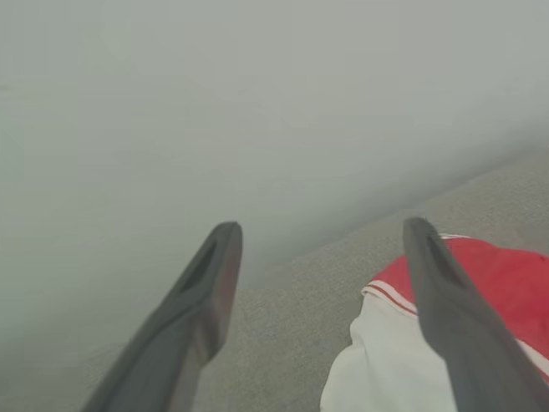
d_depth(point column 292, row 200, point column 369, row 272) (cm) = 14.0
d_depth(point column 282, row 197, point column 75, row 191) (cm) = 8.1
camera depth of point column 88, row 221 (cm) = 42.3
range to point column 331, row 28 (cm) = 37.9
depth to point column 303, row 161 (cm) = 46.2
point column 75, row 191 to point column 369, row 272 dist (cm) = 27.2
